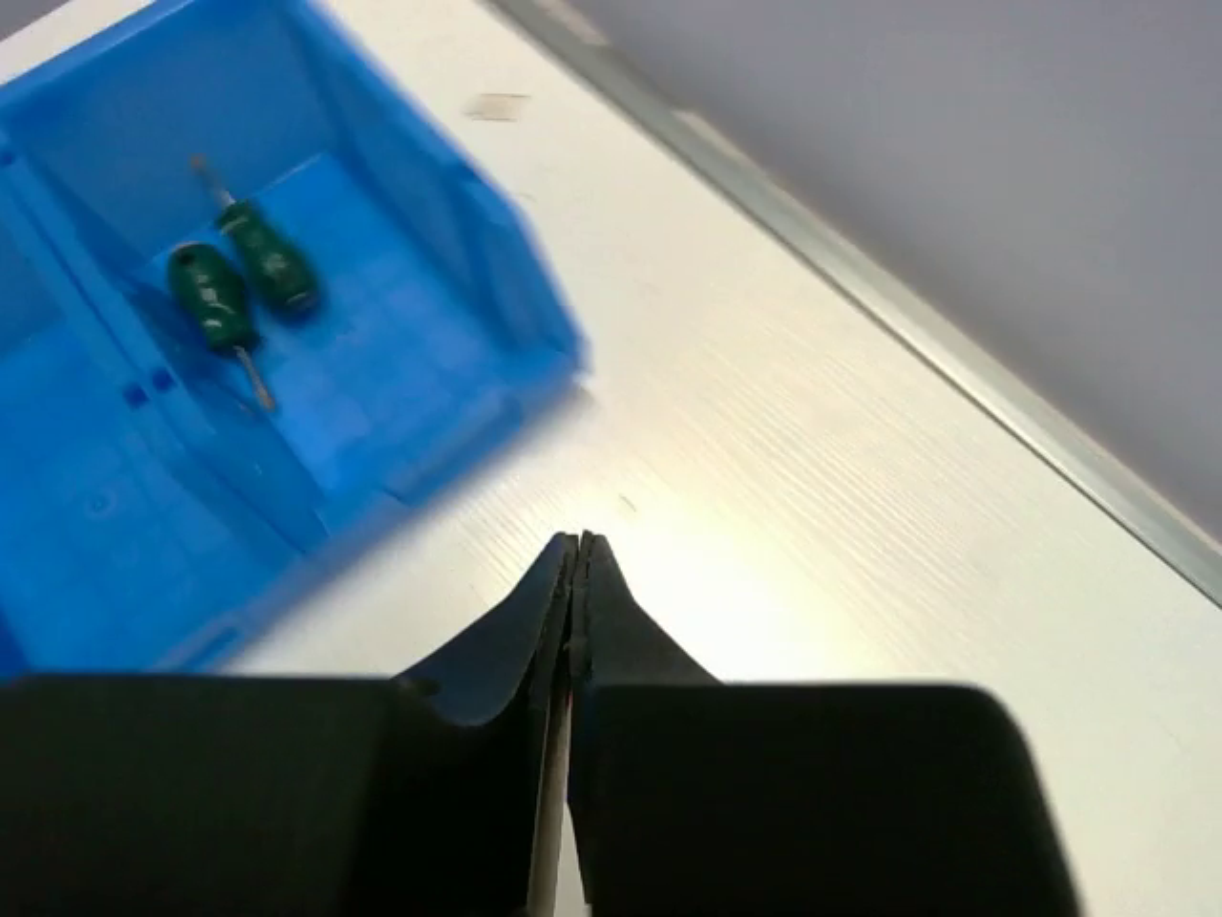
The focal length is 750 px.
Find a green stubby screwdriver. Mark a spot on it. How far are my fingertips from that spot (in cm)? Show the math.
Where the fingertips would meet: pixel (579, 553), depth ≈ 14.9 cm
Green stubby screwdriver: pixel (201, 277), depth ≈ 37.4 cm
Forward = object depth − fingertip depth = 37.4 − 14.9 = 22.5 cm
Right of the fingertips ≈ -20.1 cm
Down from the fingertips ≈ -11.3 cm
Straight-line distance = √(forward² + right² + down²) = √(22.5² + (-20.1)² + (-11.3)²) = 32.2 cm
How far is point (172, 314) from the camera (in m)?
0.370
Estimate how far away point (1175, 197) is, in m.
0.275
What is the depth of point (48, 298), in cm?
38.7
